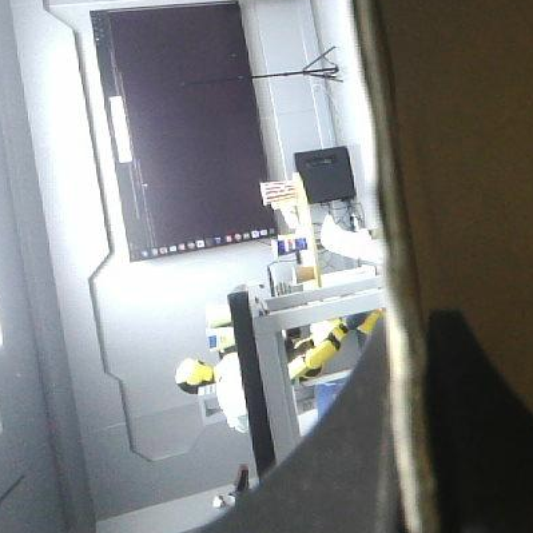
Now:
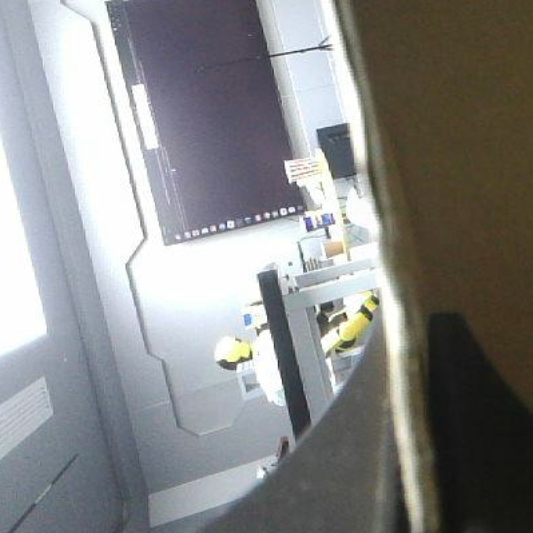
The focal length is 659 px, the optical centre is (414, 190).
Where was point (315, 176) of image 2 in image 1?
[291, 200]
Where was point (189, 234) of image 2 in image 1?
[156, 251]
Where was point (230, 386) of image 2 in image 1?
[190, 410]
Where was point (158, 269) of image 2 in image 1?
[122, 285]
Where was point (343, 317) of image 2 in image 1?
[310, 344]
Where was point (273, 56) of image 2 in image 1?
[255, 78]
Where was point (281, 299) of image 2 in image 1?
[250, 322]
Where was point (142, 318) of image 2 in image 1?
[101, 336]
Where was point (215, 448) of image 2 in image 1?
[168, 474]
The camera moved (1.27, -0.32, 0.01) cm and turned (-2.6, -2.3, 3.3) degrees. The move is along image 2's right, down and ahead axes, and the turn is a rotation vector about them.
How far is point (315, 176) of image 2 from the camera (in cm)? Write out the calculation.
Same point in image 1: (291, 200)
Lens distortion: small
Corrected for the turn = (291, 200) rotated by (2.6, 2.3, -3.3) degrees = (318, 176)
Shift in x = 318 − 315 = 3 px, too small to triangulate
Depth ≈ 308.5 cm
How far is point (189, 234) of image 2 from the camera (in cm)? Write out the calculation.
Same point in image 1: (156, 251)
Lens distortion: small
Corrected for the turn = (156, 251) rotated by (2.6, 2.3, -3.3) degrees = (190, 234)
Shift in x = 190 − 189 = 1 px, too small to triangulate
Depth ≈ 418.0 cm
